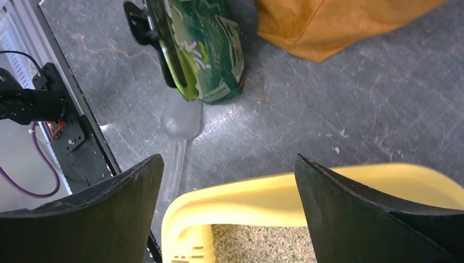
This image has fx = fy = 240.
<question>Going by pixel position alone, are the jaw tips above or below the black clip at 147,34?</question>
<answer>below</answer>
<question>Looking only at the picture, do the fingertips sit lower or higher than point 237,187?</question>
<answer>higher</answer>
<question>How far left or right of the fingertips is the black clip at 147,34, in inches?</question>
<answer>2.4 in left</answer>
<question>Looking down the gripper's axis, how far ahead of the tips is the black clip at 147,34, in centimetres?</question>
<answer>9.4 cm</answer>
